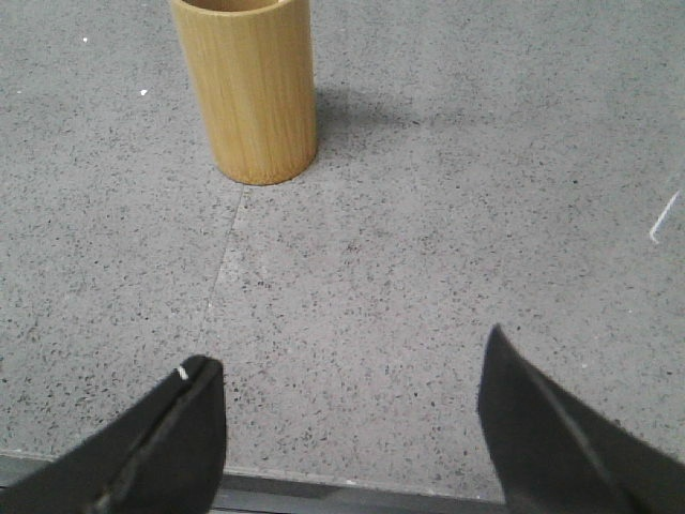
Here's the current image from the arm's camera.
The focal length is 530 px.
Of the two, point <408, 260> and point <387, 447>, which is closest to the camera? point <387, 447>
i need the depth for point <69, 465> 2.9 inches
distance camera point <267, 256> 13.6 inches
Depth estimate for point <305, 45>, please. 12.3 inches
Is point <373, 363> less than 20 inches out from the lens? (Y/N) Y
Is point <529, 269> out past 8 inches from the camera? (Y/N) Y
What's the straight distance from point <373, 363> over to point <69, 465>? 9.3 inches
